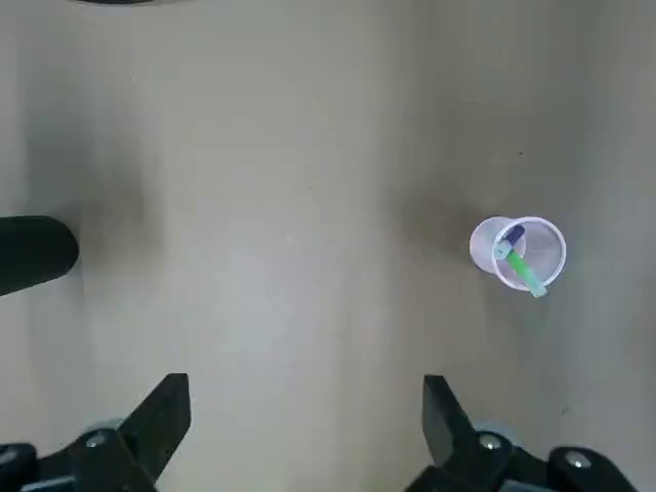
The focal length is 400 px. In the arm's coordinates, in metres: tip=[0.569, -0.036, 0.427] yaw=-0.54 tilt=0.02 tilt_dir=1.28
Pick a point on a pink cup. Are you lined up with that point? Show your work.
Pink cup: at (518, 254)
Where the gripper would land: (330, 253)
Gap right in the picture ≈ 0.238 m
Gap up in the picture ≈ 0.007 m
Picture right, in the arm's axes = (cos(yaw), sin(yaw)) = (cos(-0.54), sin(-0.54)) = (0.858, -0.514)
Picture up, in the arm's axes = (-sin(yaw), cos(yaw)) = (0.514, 0.858)
Move = gap right × picture right + gap up × picture up = 0.238 × (0.858, -0.514) + 0.007 × (0.514, 0.858) = (0.208, -0.116) m
New position = tip + move = (0.569, -0.036) + (0.208, -0.116) = (0.777, -0.152) m
Length of the move = √(0.208² + (-0.116)²) = 0.238 m
Lined up (within 0.02 m)? 0.238 ≥ 0.02, so no
